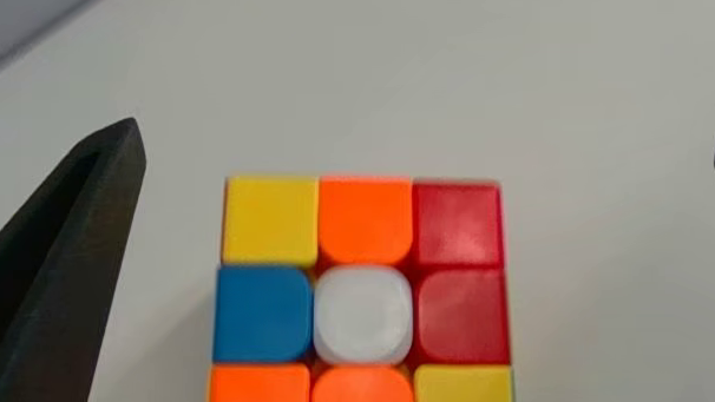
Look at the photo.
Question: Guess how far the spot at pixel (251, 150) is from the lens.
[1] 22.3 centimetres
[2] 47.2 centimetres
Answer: 1

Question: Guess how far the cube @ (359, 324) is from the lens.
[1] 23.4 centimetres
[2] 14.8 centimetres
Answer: 2

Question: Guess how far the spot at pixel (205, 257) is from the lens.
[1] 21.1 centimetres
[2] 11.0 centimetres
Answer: 1

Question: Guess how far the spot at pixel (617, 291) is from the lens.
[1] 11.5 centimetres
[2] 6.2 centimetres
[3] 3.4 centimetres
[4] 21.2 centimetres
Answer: 4

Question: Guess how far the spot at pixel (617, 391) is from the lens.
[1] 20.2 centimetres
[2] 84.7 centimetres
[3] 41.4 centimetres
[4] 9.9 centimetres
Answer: 1

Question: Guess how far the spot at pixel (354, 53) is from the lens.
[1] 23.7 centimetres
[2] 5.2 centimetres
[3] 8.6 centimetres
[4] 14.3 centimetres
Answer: 1

